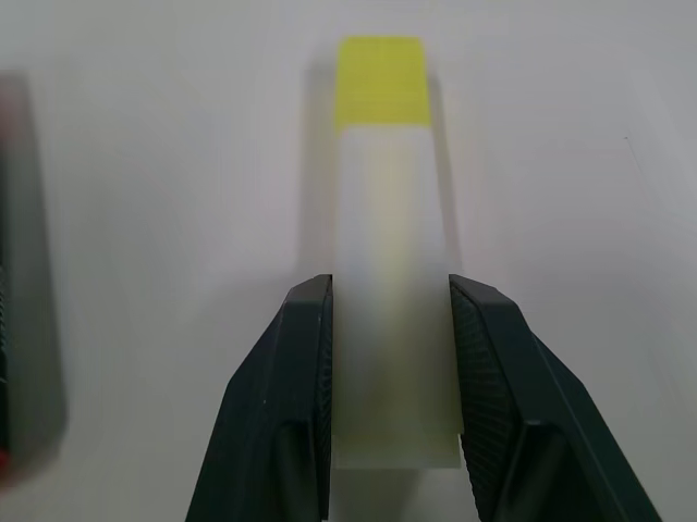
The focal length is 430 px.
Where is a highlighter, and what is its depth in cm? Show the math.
Position in the image: (388, 219)
Edges: (334, 252), (447, 252)
Size in pixels = 447 − 334 = 113 px
Real size ≈ 2.4 cm
Depth = focal length × real size ÷ size in pixels = 430 × 2.4 ÷ 113 = 9.1 cm
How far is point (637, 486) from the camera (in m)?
0.055
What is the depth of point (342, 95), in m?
0.107
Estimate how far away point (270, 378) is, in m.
0.064
